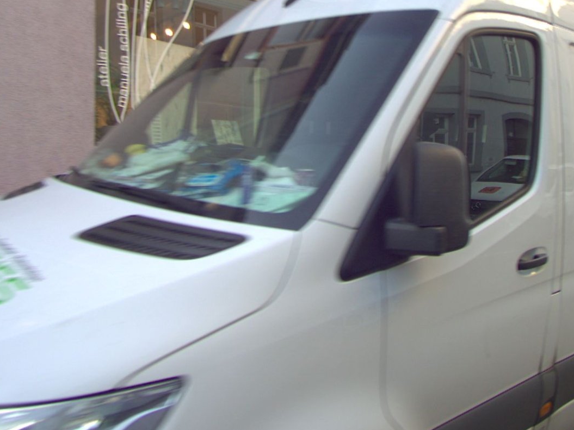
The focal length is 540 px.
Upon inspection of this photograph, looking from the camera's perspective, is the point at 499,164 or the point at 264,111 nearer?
the point at 264,111

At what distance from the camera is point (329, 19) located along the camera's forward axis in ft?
6.63

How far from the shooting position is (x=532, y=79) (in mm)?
2148

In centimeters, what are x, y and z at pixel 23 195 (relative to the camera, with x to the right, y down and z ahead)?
(-100, -7, 201)

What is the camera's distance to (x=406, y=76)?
5.39 feet

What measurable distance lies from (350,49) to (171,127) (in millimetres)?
747

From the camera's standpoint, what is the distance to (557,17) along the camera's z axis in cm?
205

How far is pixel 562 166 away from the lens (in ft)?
7.05

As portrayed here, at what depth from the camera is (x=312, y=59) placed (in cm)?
187

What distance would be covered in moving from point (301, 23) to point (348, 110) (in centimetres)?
68

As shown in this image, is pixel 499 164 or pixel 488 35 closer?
pixel 488 35

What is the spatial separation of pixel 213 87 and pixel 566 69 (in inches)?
52.2

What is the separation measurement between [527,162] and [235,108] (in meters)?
1.14

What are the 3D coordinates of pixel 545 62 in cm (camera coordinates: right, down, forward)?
(103, -58, 214)

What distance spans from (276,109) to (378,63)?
0.38m

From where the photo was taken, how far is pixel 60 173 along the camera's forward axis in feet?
7.97

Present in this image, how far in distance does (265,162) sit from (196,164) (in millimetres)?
500

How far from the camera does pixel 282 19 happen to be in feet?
7.41

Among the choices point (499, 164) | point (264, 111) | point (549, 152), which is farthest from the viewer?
point (499, 164)

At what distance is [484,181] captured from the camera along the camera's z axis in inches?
87.9

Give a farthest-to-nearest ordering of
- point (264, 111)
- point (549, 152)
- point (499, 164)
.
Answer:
point (499, 164) > point (549, 152) > point (264, 111)

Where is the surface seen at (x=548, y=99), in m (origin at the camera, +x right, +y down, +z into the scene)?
(1.02, -0.43, 2.12)
